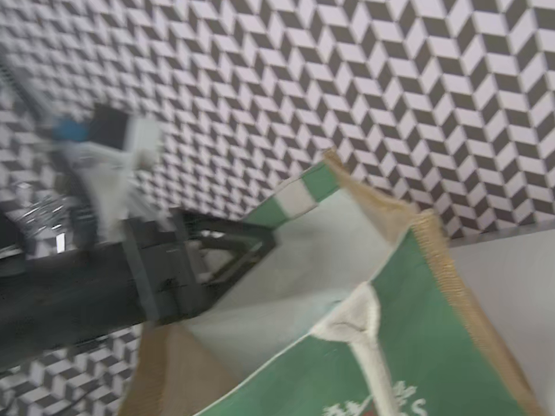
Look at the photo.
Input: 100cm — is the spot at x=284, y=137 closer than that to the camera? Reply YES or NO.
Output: YES
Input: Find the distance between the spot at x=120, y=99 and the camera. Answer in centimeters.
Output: About 68.9cm
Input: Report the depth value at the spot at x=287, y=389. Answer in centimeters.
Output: About 21.1cm
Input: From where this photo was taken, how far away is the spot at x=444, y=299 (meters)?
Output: About 0.233m
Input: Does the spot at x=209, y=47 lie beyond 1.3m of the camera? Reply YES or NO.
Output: NO
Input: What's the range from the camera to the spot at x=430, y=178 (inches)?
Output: About 19.3in
